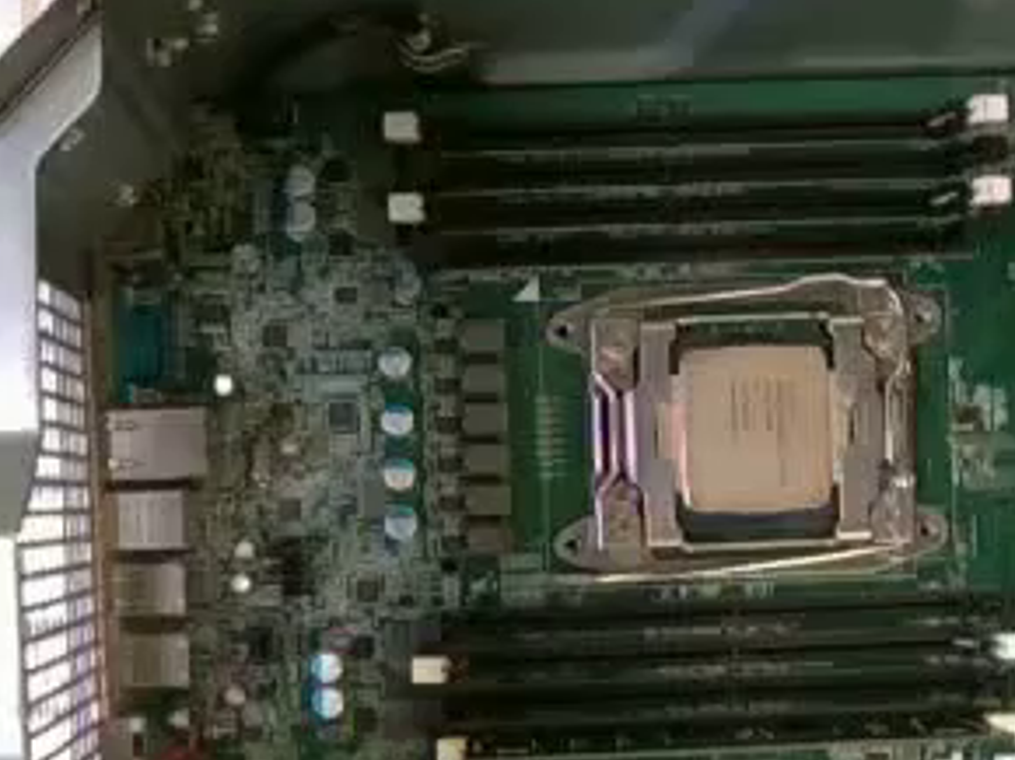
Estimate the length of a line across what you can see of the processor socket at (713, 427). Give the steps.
Real size: about 8.2 cm
Edge pixels: (592, 431), (911, 421)
Size in pixels = sqrt((911 - 592)^2 + (431 - 421)^2) = 319 px
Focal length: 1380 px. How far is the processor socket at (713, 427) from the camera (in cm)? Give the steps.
Distance from the camera = focal length * real size / size in pixels = 1380 * 8.2 / 319 = 35.5 cm
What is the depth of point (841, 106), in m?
0.358
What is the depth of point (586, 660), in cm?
35.7
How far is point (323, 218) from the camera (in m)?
0.358
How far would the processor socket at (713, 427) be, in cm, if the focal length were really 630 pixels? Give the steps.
Distance from the camera = focal length * real size / size in pixels = 630 * 8.2 / 319 = 16.2 cm
